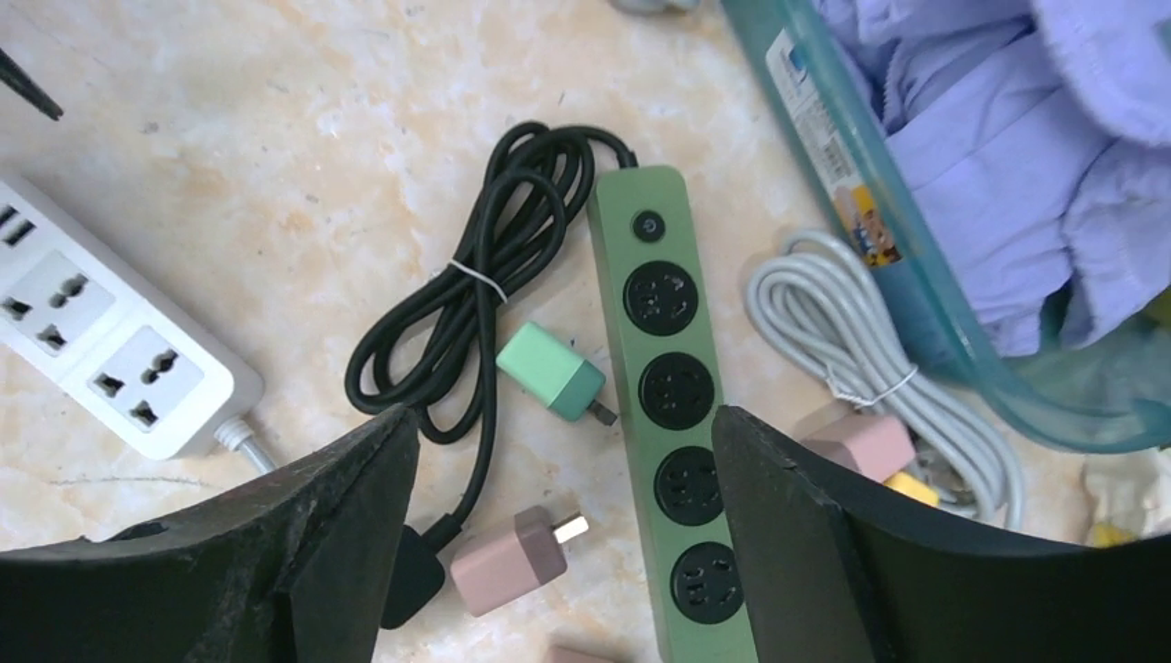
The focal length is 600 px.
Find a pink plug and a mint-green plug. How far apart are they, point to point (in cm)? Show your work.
Pink plug: pixel (511, 561), depth ≈ 25.2 cm
Mint-green plug: pixel (548, 370), depth ≈ 26.5 cm
Difference across the image ≈ 8.1 cm
Depth difference = 26.5 − 25.2 = 1.3 cm
Distance = √(difference across the image² + depth difference²) = √(8.1² + 1.3²) = 8.2 cm
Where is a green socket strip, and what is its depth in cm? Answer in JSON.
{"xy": [670, 430], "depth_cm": 28.2}
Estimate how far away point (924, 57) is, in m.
0.29
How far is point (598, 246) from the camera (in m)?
0.30
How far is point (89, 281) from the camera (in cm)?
25.2
